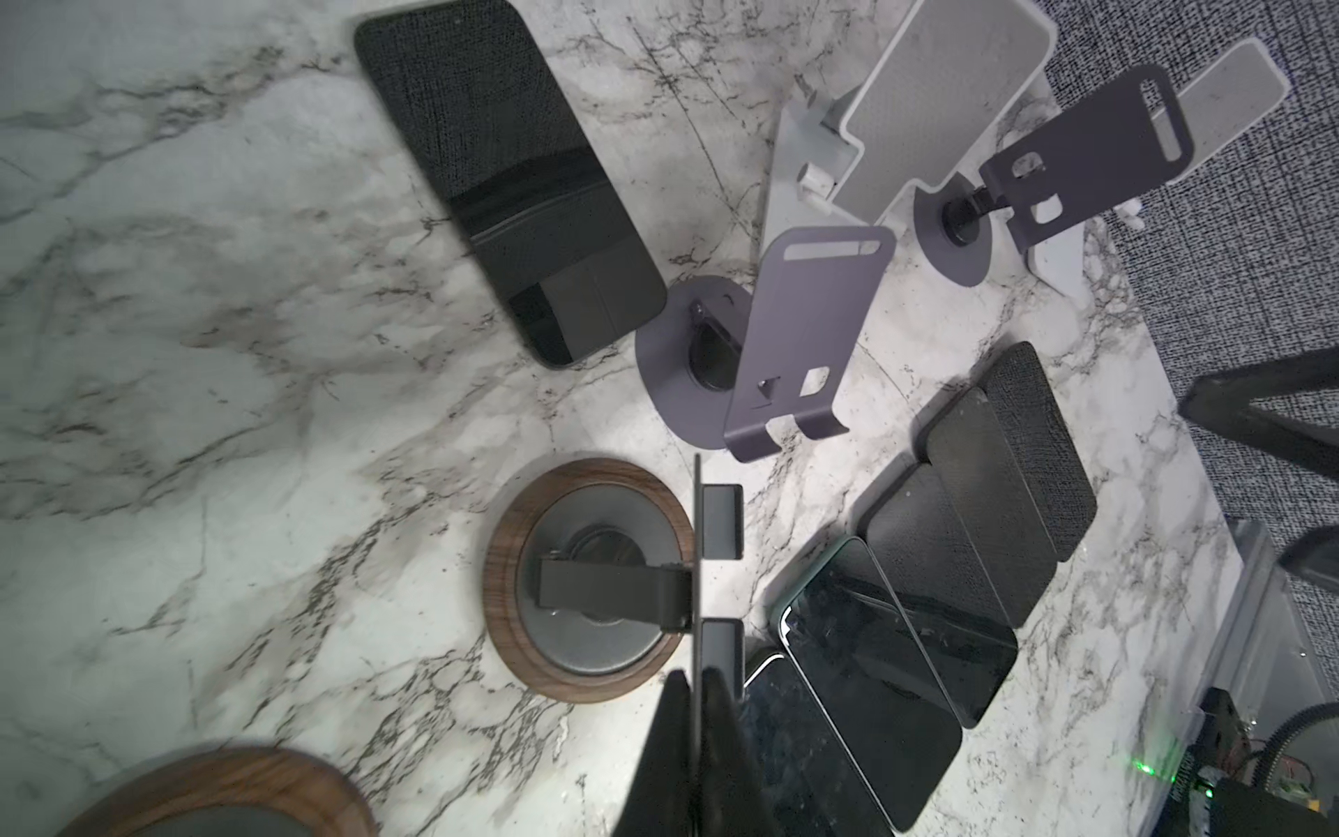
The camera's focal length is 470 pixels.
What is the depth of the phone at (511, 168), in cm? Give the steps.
Real size ≈ 7.2 cm
Edges: (446, 206), (581, 129)
Size in the image = √((581 - 446)² + (206 - 129)²) = 155 px
Distance = focal length × real size / size in the image = 470 × 7.2 / 155 = 21.8 cm
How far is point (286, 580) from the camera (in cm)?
16.2
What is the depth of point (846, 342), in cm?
19.2
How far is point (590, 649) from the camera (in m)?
0.193
